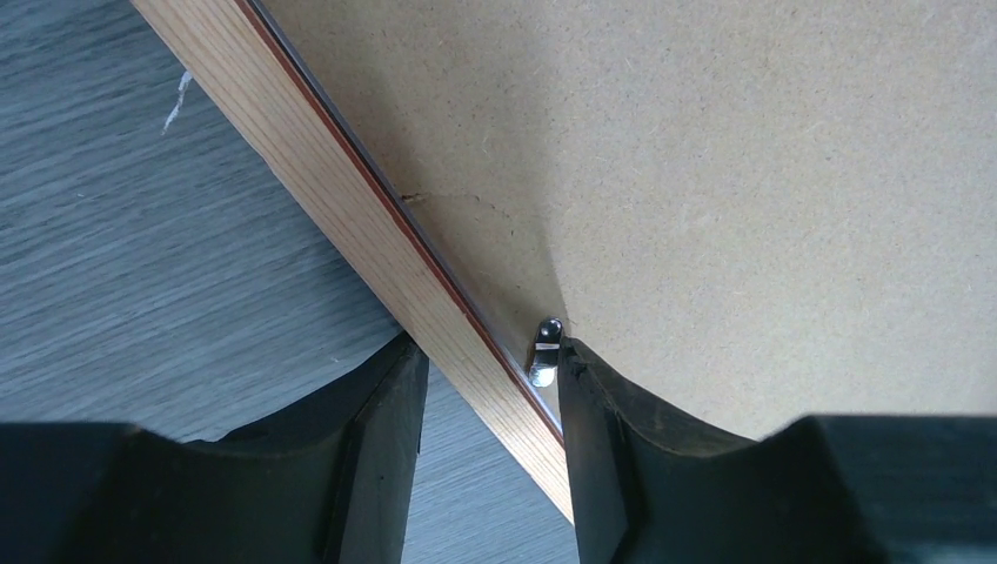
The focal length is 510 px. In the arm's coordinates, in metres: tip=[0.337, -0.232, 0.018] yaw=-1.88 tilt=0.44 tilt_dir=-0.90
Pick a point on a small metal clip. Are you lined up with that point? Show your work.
Small metal clip: pixel (541, 367)
Spot straight below the gripper: (487, 345)
Gap right in the image: about 0.018 m
Gap up in the image: about -0.013 m
Image right, in the arm's axes = (cos(yaw), sin(yaw)) = (cos(-1.88), sin(-1.88)) = (-0.304, -0.953)
Image up, in the arm's axes = (-sin(yaw), cos(yaw)) = (0.953, -0.304)
Move = gap right * image right + gap up * image up = 0.018 * (-0.304, -0.953) + (-0.013) * (0.953, -0.304) = (-0.018, -0.013) m
Target = tip + move = (0.337, -0.232) + (-0.018, -0.013) = (0.319, -0.245) m
Distance to move = sqrt((-0.018)^2 + (-0.013)^2) = 0.022 m
Lined up (within 0.02 m)? 0.022 >= 0.02, so no
